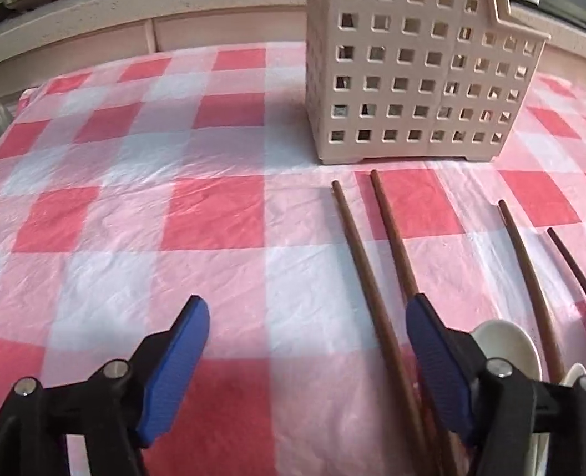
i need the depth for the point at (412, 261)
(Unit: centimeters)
Around 17.0 cm
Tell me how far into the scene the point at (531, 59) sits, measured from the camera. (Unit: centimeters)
Around 15.5 cm
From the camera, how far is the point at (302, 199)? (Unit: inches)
Around 7.8 in
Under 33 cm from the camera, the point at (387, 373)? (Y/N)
Y
